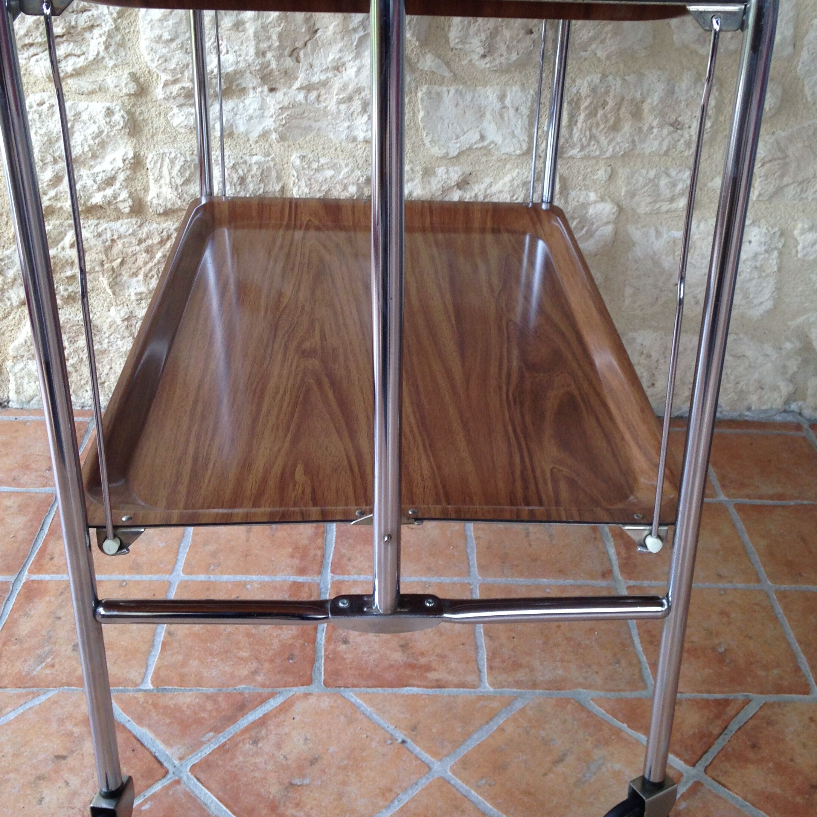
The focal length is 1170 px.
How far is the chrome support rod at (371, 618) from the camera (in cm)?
78.4
